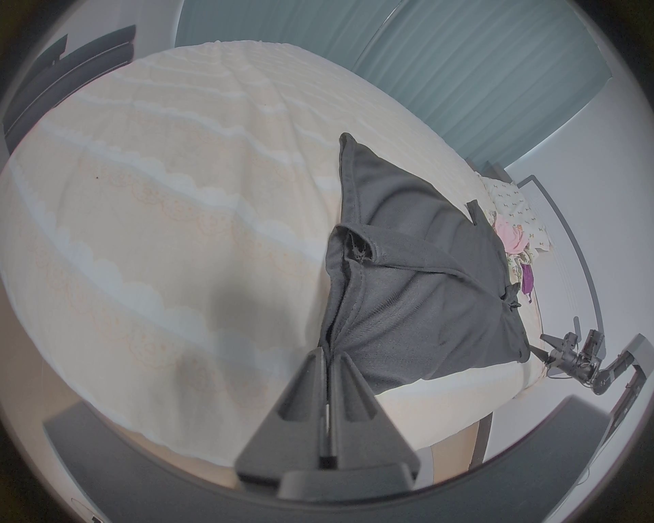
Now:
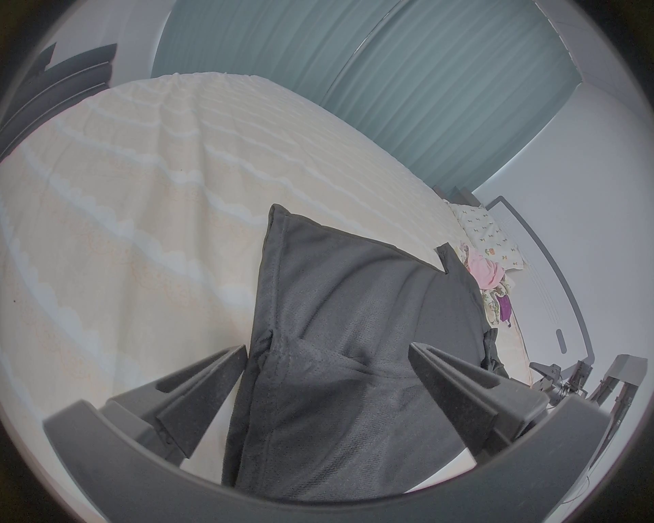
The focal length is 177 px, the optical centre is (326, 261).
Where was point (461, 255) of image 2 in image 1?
[489, 218]
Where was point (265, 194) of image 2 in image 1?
[331, 129]
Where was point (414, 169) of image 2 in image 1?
[446, 139]
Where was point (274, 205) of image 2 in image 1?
[344, 133]
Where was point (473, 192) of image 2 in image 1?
[506, 169]
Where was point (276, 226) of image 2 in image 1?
[349, 146]
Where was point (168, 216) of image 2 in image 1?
[266, 129]
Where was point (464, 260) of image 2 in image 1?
[492, 223]
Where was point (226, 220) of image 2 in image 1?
[308, 139]
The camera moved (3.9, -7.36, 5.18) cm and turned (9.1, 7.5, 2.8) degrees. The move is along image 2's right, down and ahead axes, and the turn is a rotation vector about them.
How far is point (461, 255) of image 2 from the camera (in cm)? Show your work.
Match in image 1: (489, 218)
Lens distortion: too large to triangulate
Estimated depth ≈ 51.2 cm
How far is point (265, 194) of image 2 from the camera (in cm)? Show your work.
Match in image 1: (331, 129)
Lens distortion: too large to triangulate
Estimated depth ≈ 18.9 cm
